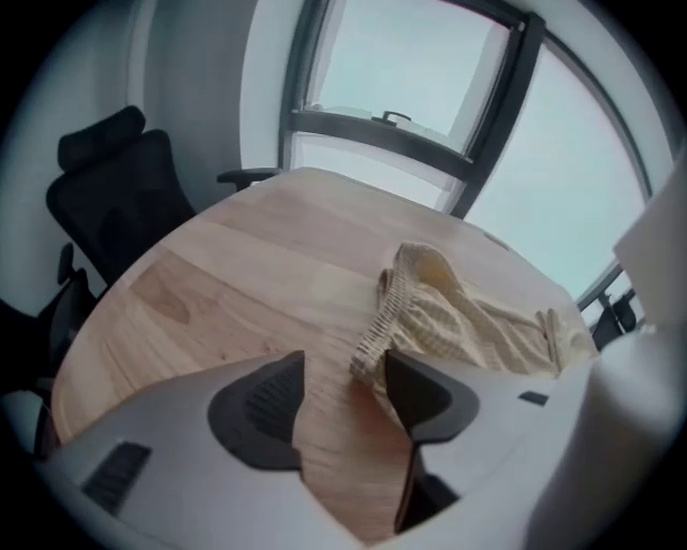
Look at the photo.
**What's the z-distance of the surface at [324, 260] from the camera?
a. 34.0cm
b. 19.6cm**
b. 19.6cm

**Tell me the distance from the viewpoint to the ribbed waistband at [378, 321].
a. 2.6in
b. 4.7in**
b. 4.7in

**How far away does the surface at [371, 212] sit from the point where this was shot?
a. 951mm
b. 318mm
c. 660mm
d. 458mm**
b. 318mm

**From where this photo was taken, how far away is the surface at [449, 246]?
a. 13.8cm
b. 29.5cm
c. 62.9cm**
b. 29.5cm

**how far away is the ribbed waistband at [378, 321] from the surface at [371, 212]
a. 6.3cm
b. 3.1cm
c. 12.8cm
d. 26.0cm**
d. 26.0cm

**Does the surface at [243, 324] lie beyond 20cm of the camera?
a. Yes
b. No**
b. No

